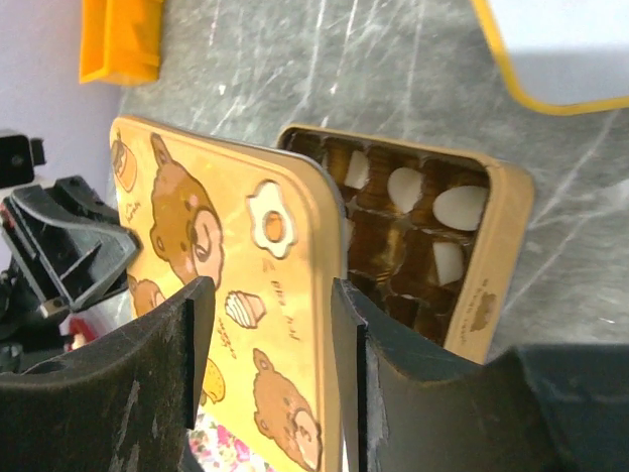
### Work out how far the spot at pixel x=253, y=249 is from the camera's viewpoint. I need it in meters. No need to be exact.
0.19

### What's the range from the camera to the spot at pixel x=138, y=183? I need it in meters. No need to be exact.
0.25

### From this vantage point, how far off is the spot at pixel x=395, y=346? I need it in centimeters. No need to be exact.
9

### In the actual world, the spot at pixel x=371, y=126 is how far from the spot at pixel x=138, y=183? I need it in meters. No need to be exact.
0.19

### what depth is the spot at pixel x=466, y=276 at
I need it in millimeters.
241

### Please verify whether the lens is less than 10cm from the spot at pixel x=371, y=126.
No

